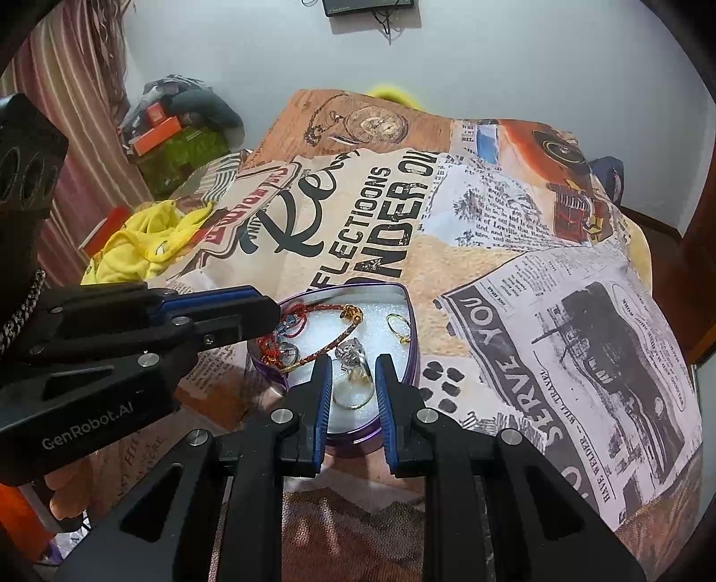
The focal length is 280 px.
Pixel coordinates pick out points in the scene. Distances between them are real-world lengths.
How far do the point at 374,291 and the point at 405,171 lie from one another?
0.190 m

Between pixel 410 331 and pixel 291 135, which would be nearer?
pixel 410 331

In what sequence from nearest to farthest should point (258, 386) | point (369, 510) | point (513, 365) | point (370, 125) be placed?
point (369, 510) → point (513, 365) → point (258, 386) → point (370, 125)

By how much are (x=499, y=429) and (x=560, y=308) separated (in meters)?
0.107

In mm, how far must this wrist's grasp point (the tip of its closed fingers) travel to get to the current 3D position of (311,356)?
29

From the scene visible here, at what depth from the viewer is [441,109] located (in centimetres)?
103.6

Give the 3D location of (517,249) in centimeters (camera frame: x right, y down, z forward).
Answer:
(14.4, -4.0, 20.3)

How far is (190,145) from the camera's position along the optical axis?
1.183m

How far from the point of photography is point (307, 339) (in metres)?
0.161

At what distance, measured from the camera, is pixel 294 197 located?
0.975 ft

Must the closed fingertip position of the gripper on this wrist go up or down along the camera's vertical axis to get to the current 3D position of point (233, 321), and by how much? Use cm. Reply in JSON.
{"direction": "up", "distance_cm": 2.6}

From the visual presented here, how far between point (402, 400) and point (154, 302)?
117mm

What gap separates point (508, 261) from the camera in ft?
0.649

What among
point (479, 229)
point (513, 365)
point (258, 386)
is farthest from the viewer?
point (479, 229)

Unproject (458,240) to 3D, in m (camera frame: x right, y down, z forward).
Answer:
(0.096, -0.049, 0.227)

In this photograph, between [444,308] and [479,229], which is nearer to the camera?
[444,308]

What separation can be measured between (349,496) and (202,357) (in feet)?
0.409

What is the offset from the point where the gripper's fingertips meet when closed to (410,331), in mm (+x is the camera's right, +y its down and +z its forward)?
(30, -18, 8)

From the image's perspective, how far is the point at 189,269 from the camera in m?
0.228

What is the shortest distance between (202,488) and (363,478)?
0.307 ft

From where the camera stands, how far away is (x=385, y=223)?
25.6cm

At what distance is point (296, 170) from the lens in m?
0.426

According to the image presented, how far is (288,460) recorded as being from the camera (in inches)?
2.54

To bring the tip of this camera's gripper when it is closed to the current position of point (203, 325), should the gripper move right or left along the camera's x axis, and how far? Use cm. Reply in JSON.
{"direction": "left", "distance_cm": 5.6}

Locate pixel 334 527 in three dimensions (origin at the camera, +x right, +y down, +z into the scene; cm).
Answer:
(-0.7, 11.6, 10.2)

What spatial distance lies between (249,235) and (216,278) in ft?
0.196
